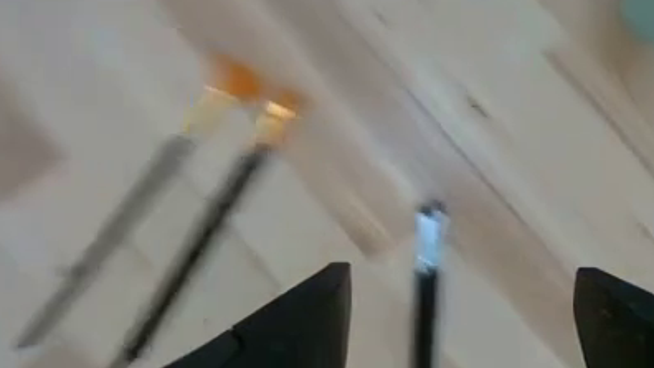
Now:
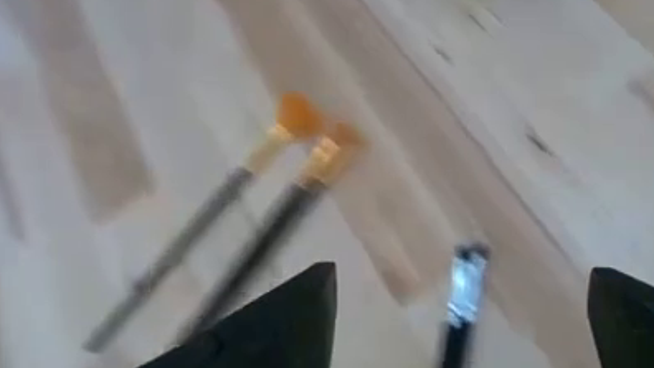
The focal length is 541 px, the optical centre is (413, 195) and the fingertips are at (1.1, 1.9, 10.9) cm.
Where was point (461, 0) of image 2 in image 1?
out of view
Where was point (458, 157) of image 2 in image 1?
[406, 119]
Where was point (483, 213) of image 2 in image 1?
[434, 170]
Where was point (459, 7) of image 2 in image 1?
out of view
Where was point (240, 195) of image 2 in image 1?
[179, 165]
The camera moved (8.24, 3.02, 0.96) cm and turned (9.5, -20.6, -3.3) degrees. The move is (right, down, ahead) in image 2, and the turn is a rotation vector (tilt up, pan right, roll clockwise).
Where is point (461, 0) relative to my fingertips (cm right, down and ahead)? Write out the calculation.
Same point in image 1: out of view, so can't triangulate
Depth ≈ 31.3 cm
Right of the camera = (x - centre x) × depth / focal length = (461 - 413) × 31.3 / 541 = 2.8 cm
Down from the camera = (y - centre y) × depth / focal length = (0 - 195) × 31.3 / 541 = -11.3 cm
Offset = (right, down, depth) - fingertips = (2.8, -11.3, 31.3) - (1.1, 1.9, 10.9) = (1.7, -13.2, 20.4) cm
Between the fingers? no
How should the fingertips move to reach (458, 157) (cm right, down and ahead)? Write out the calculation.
Same point in image 1: (406, 119)
Lens distortion: small
Without the rotation = (406, 119) rotated by (-9.5, 20.6, 3.3) degrees = (610, 214)
Disparity in x = 610 - 458 = 152 px
Pixels from centre = 610 - 413 = 197 px
Depth = (focal length × move right - pixels from centre × move ahead) / disparity = (541 × 8.24 - 197 × 0.96) / 152 = (4457.84 - 189.12) / 152 = 4268.72 / 152 = 28.1 cm
Right of the camera = (x - centre x) × depth / focal length = (458 - 413) × 28.1 / 541 = 2.3 cm
Down from the camera = (y - centre y) × depth / focal length = (157 - 195) × 28.1 / 541 = -2.0 cm
Offset = (right, down, depth) - fingertips = (2.3, -2.0, 28.1) - (1.1, 1.9, 10.9) = (1.2, -3.9, 17.2) cm
Between the fingers? no
